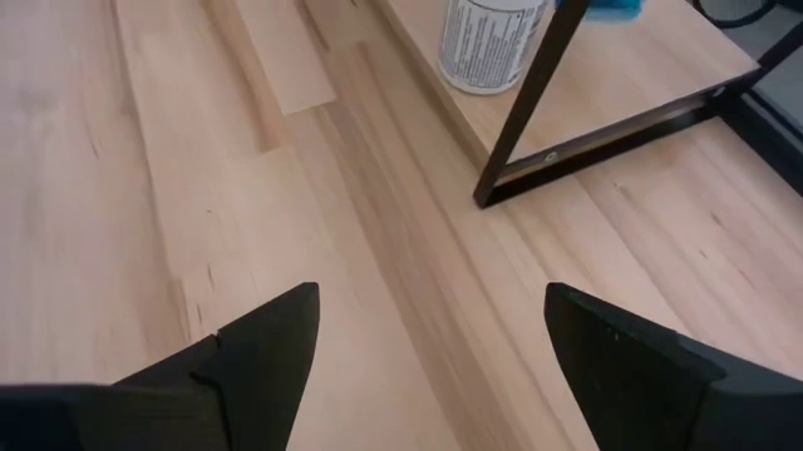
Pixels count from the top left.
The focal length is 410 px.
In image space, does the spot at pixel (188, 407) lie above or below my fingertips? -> Below
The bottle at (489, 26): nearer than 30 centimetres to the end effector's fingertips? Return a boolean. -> True
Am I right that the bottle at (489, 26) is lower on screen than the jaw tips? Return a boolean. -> False
